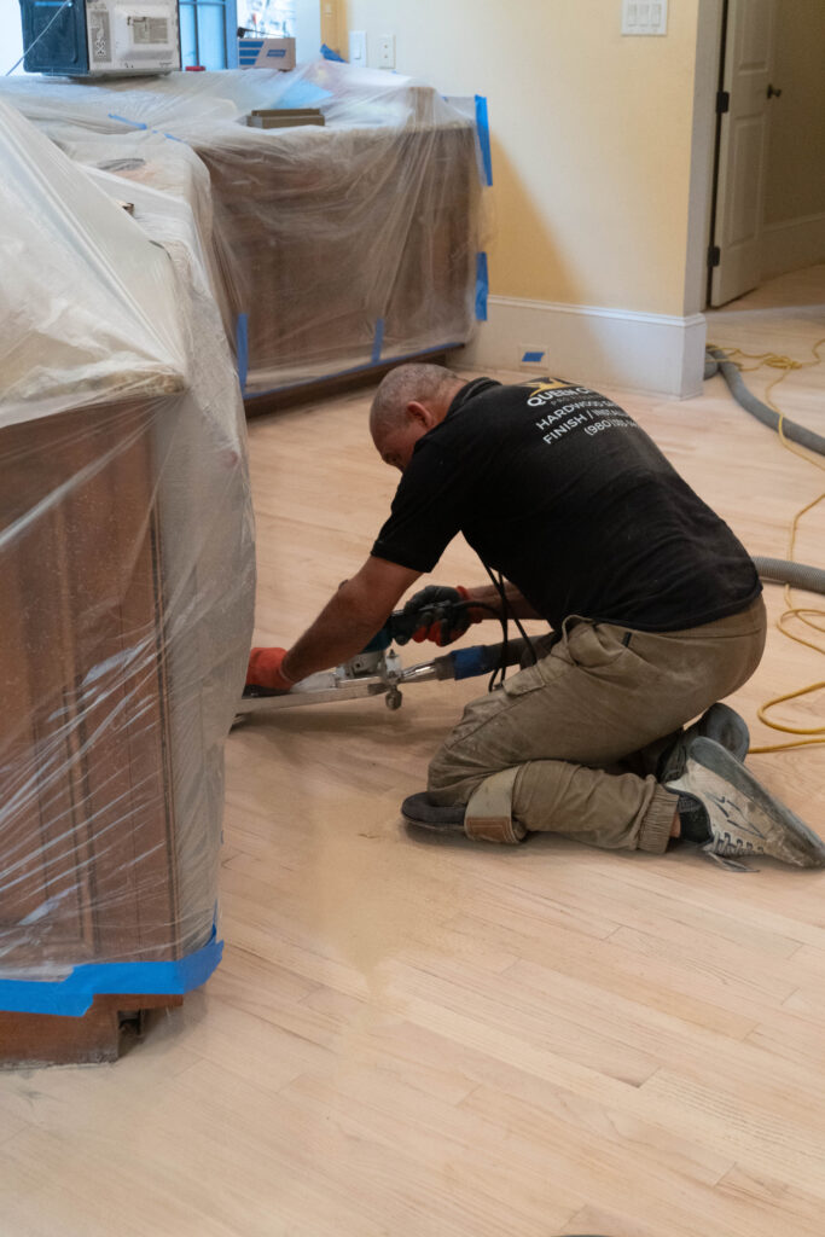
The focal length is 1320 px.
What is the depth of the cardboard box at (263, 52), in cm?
440.6
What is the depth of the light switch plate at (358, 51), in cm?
469.5
